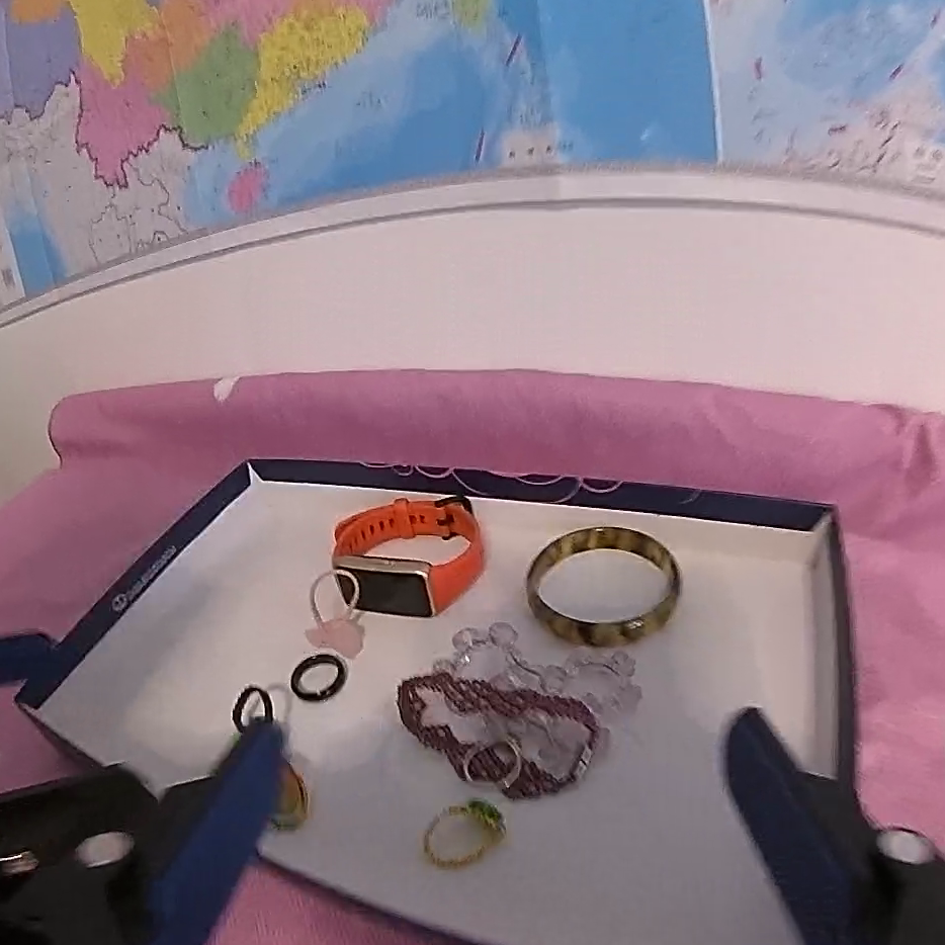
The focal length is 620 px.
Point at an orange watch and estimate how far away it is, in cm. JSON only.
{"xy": [394, 586], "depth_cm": 24.1}
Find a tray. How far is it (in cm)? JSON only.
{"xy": [635, 874], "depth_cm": 15.7}
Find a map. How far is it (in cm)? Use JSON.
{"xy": [95, 148], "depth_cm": 32.2}
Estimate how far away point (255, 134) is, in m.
0.288
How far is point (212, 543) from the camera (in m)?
0.300
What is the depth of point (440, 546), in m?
0.283
